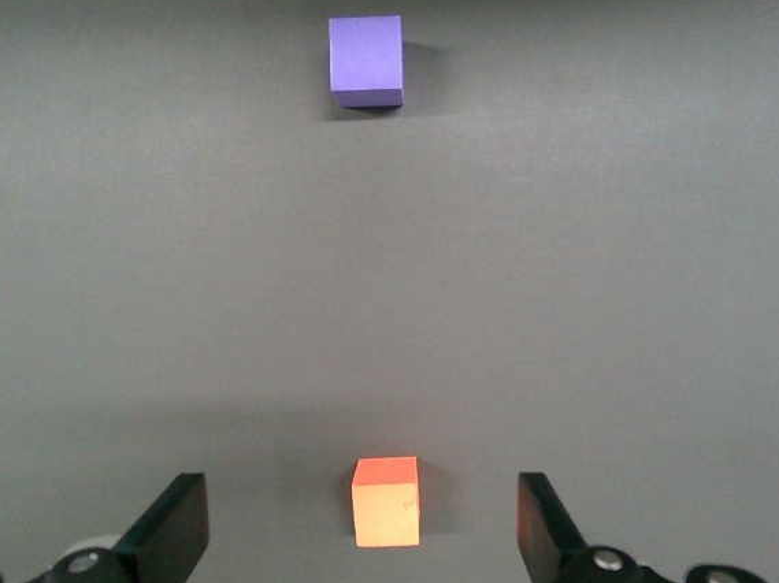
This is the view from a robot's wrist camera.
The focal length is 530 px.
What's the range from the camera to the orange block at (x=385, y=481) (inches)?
19.8 in.
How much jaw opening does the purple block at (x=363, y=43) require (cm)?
6.0 cm.
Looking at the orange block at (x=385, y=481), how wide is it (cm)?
6.0 cm.
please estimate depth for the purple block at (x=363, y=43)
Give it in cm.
44.4 cm.
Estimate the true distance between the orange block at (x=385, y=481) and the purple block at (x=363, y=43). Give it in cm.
39.3 cm.
